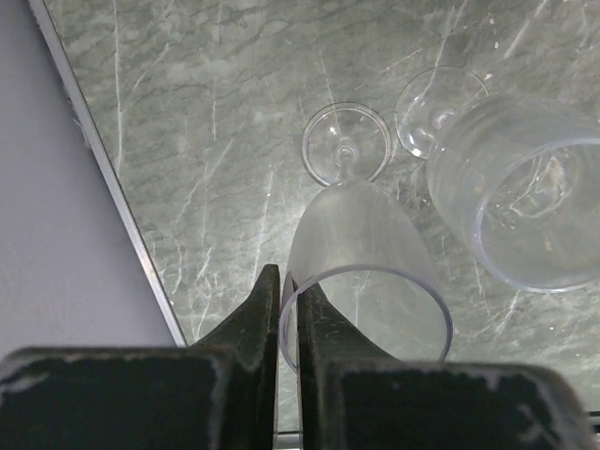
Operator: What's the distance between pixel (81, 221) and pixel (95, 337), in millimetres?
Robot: 99 millimetres.
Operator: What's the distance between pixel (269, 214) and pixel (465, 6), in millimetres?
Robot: 207 millimetres.
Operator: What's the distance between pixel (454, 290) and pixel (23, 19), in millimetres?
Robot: 416 millimetres.
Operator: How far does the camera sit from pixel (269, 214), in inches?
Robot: 13.4 inches.
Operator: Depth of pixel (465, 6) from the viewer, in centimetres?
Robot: 26.2 centimetres.
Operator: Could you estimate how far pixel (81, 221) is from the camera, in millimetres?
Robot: 338 millimetres.
